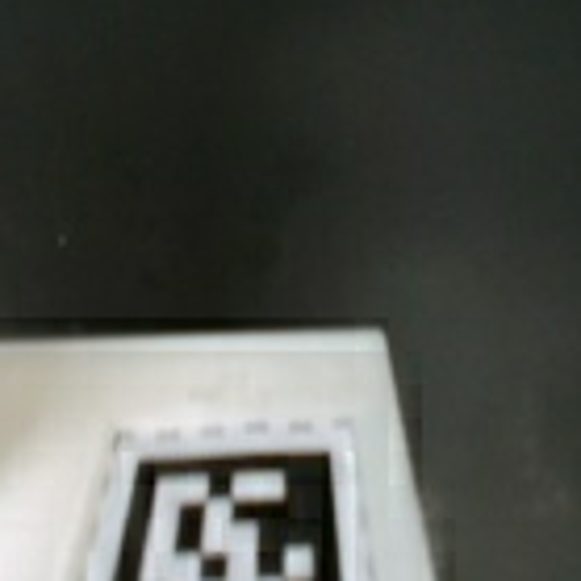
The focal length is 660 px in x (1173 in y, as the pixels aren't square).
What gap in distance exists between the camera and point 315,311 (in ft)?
0.449

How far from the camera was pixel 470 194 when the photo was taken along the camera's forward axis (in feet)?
0.433

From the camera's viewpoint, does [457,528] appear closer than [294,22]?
No

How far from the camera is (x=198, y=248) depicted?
0.133 m

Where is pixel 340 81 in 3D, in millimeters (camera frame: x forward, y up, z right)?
(127, 23, 10)

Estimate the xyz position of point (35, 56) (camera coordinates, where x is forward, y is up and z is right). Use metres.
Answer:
(0.124, 0.025, -0.047)

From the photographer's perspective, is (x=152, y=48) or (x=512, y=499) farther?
(x=512, y=499)

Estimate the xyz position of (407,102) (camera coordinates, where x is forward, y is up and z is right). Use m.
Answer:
(0.128, 0.020, 0.023)

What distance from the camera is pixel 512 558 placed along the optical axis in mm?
151

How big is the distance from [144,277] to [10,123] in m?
0.030

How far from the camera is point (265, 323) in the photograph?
0.450 ft

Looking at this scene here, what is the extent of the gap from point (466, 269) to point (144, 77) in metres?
0.068

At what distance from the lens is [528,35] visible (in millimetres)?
125

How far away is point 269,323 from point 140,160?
32 mm

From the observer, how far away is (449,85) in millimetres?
127

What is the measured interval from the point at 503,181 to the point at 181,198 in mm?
64

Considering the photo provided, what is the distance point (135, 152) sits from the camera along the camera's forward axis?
12.9 cm

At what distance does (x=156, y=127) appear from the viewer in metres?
0.128
